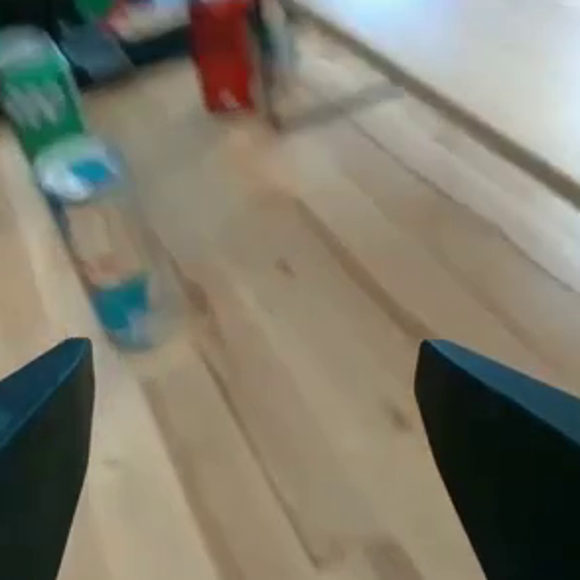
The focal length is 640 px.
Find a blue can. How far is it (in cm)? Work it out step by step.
Pixel: (81, 178)
Endpoints: (73, 258), (140, 228)
Size in the image = √((140 - 73)² + (258 - 228)²) = 73 px
Real size ≈ 4.3 cm
Distance = focal length × real size / size in the image = 640 × 4.3 / 73 = 37.7 cm
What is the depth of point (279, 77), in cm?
63.7
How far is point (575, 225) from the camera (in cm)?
45.3
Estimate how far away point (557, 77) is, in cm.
32.4
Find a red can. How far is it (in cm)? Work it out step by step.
Pixel: (221, 2)
Endpoints: (192, 49), (253, 45)
Size in the image = √((253 - 192)² + (49 - 45)²) = 61 px
Real size ≈ 5.7 cm
Distance = focal length × real size / size in the image = 640 × 5.7 / 61 = 59.8 cm
